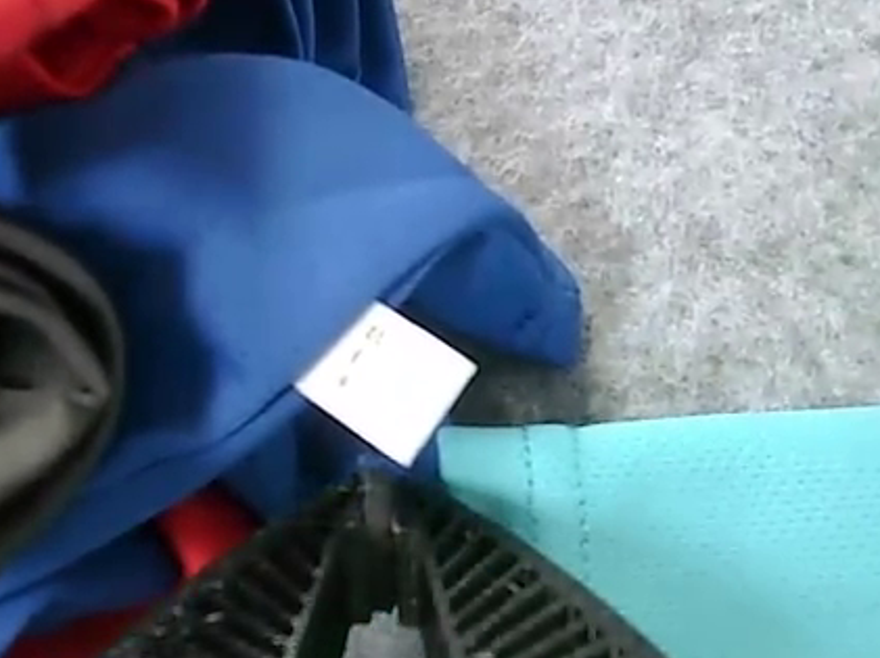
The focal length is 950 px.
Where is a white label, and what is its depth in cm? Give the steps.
Position in the image: (383, 381)
Edge pixels: (335, 344), (443, 419)
Size in pixels = √((443 - 335)² + (419 - 344)²) = 131 px
Real size ≈ 1.5 cm
Depth = focal length · real size / size in pixels = 950 · 1.5 / 131 = 10.9 cm
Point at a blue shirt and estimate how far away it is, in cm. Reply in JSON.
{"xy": [264, 222], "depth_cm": 11.4}
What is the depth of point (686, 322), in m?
0.149
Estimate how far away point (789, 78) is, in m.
0.164
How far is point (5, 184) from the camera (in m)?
0.120
